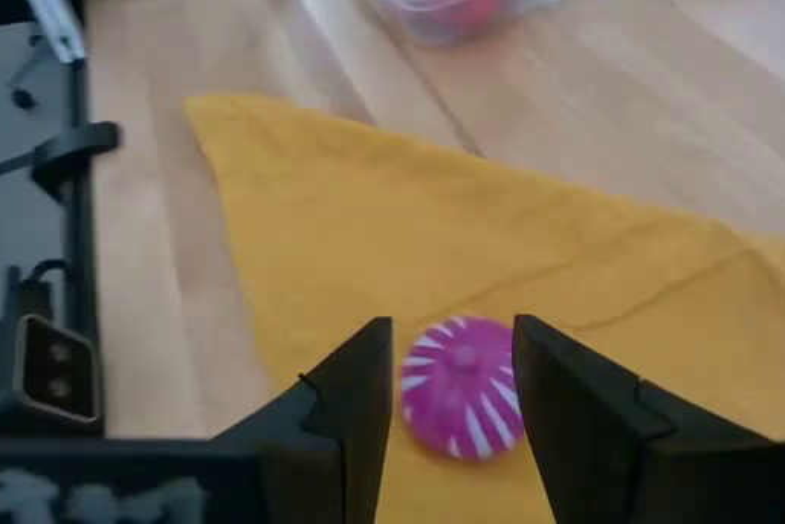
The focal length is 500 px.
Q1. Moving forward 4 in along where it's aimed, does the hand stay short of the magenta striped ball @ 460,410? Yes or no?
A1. no

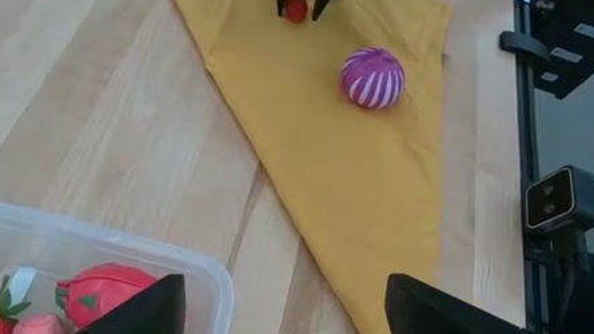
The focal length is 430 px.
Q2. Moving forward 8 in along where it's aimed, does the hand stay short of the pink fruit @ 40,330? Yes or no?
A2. no

